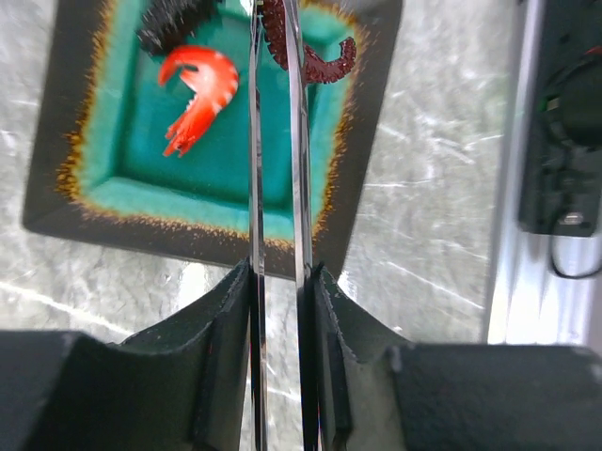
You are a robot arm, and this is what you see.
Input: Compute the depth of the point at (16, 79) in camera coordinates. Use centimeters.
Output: 23.8
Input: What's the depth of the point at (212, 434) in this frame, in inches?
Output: 3.0
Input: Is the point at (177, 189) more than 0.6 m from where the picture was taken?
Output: Nope
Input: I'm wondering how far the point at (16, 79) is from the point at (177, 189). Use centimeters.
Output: 12.6
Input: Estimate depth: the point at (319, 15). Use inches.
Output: 9.7
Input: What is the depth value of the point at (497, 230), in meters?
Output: 0.296
